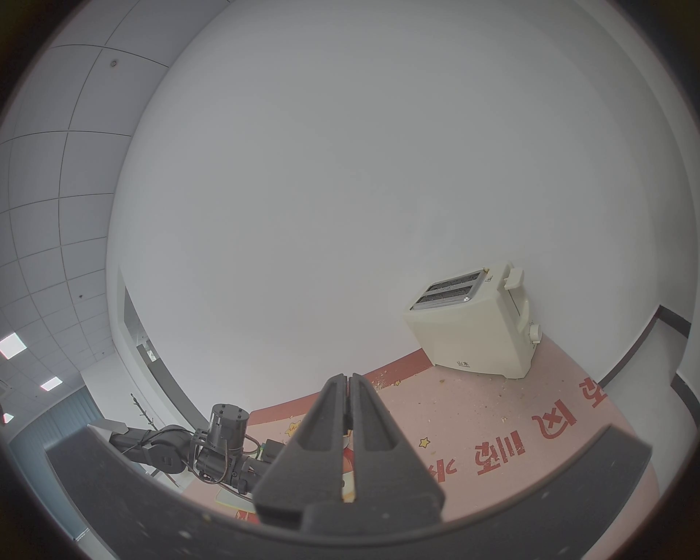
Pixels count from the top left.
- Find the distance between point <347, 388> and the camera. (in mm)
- About 79 mm.
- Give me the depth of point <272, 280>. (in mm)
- Roughly 553 mm.
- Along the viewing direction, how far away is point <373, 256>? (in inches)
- Roughly 18.1 in from the viewpoint.
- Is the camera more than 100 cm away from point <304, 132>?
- No.
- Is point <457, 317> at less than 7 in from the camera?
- No.
